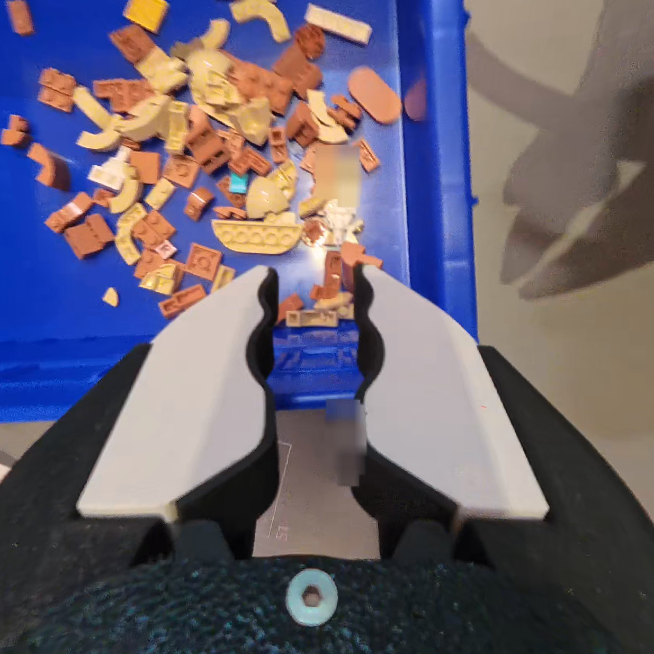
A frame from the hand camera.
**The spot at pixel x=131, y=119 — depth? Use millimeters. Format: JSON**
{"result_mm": 215}

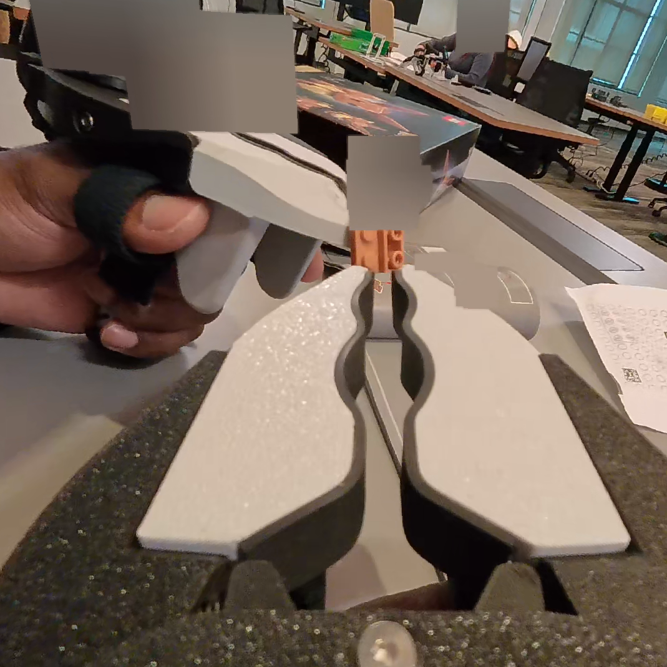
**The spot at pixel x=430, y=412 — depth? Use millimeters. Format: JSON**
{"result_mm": 82}

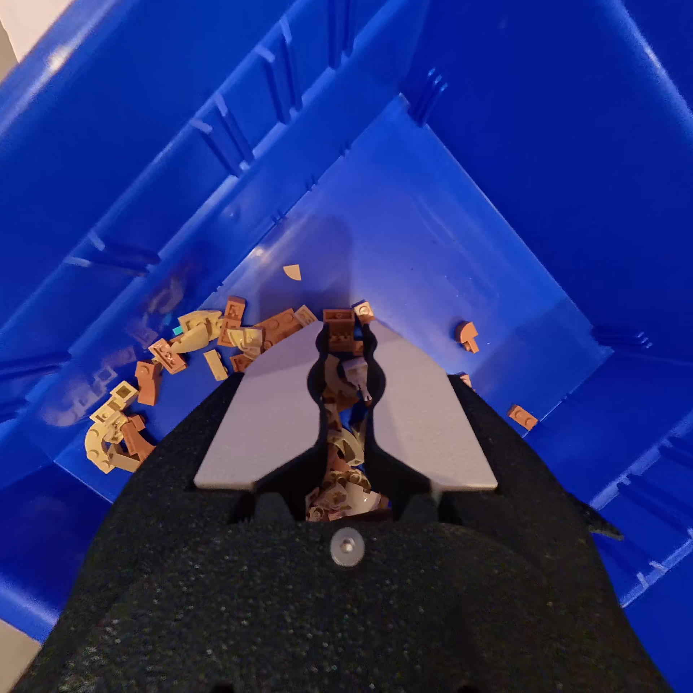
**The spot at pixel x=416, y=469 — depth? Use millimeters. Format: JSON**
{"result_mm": 66}

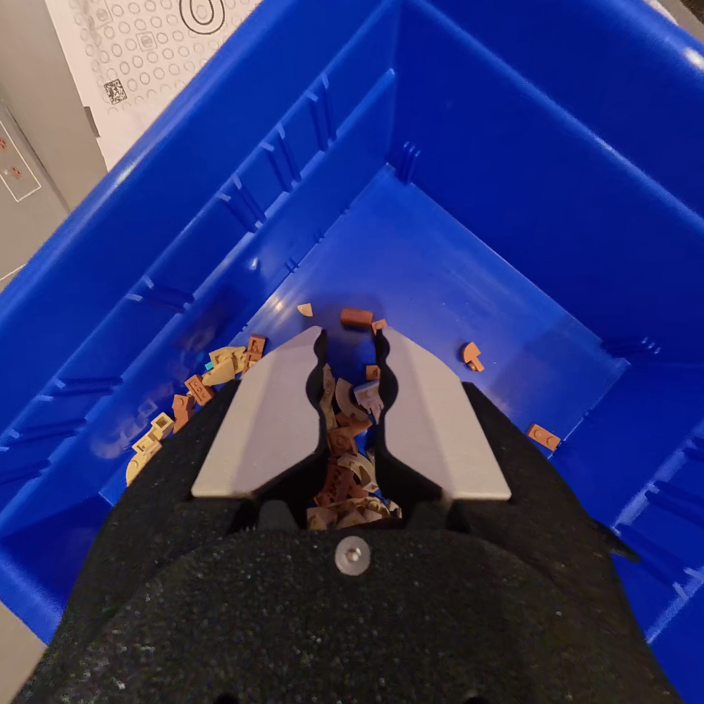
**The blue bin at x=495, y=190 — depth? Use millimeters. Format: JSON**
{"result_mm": 139}

